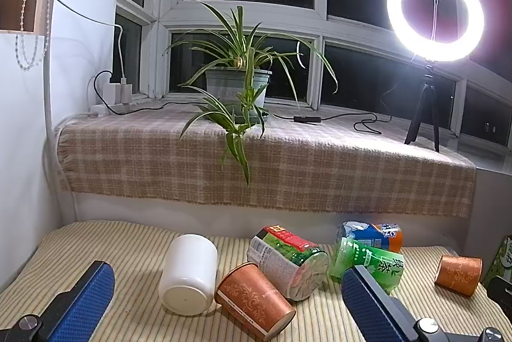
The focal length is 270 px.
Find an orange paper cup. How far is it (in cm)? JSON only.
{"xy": [245, 293], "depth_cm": 30.8}
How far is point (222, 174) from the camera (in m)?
0.496
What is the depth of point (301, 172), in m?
0.483
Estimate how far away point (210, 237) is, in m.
0.528
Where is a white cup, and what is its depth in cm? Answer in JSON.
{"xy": [185, 289], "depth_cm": 31.6}
